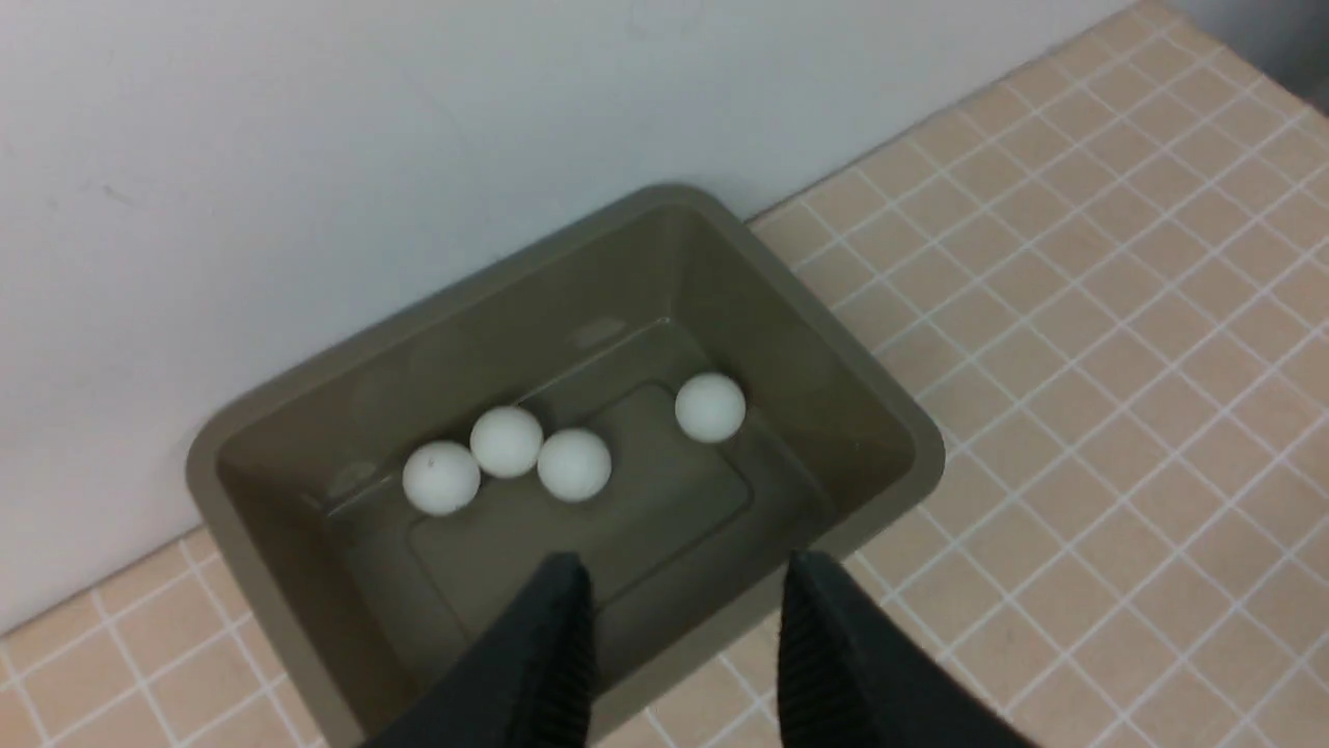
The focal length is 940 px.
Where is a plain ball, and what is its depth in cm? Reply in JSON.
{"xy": [440, 474], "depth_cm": 49.4}
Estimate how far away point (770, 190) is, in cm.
62.1
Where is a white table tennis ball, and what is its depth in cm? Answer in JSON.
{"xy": [574, 469], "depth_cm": 49.6}
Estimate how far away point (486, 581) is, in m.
0.50
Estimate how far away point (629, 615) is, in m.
0.50
